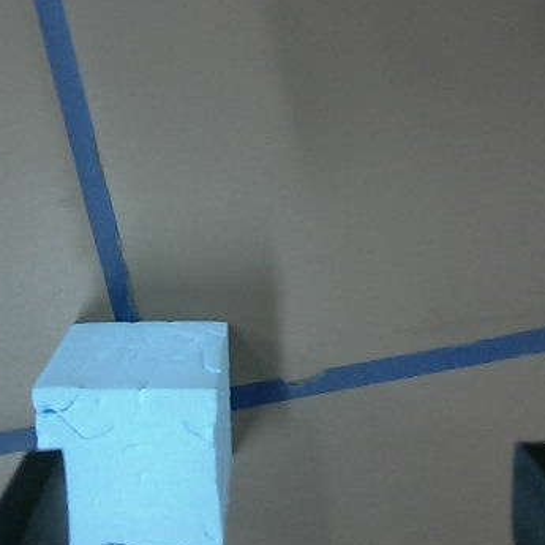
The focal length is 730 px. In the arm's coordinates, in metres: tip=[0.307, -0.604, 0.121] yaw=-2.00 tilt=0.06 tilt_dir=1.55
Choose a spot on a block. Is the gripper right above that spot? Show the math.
Block: pixel (130, 398)
Where the gripper would land: (279, 305)
Gap right in the image ≈ -0.047 m
Gap up in the image ≈ -0.013 m
Image right, in the arm's axes = (cos(yaw), sin(yaw)) = (cos(-2.00), sin(-2.00)) = (-0.416, -0.909)
Image up, in the arm's axes = (-sin(yaw), cos(yaw)) = (0.909, -0.416)
Move = gap right * image right + gap up * image up = -0.047 * (-0.416, -0.909) + (-0.013) * (0.909, -0.416) = (0.008, 0.048) m
Target = tip + move = (0.307, -0.604) + (0.008, 0.048) = (0.315, -0.556) m
Length of the move = sqrt(0.008^2 + 0.048^2) = 0.049 m
Lined up (within 0.02 m)? 0.049 >= 0.02, so no
